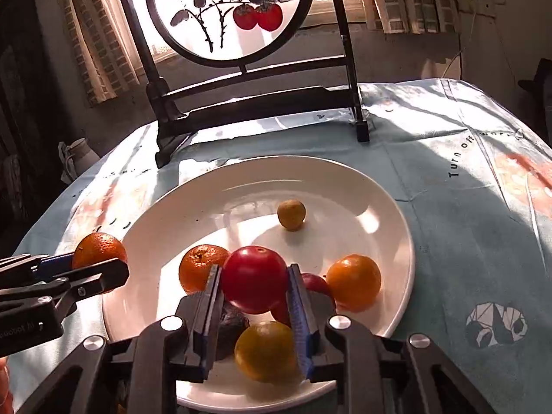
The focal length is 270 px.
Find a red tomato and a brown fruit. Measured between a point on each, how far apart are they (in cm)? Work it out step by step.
Red tomato: at (254, 273), depth ≈ 10.6 cm
Brown fruit: at (290, 210), depth ≈ 23.6 cm
Offset in the image plane ≈ 3.8 cm
Depth offset = 23.6 − 10.6 = 13.0 cm
Distance = √(offset in the image plane² + depth offset²) = √(3.8² + 13.0²) = 13.5 cm
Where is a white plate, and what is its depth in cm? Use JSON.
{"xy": [227, 207], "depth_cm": 29.1}
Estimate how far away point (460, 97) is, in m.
0.360
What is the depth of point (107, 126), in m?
1.270
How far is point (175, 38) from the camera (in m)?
0.401
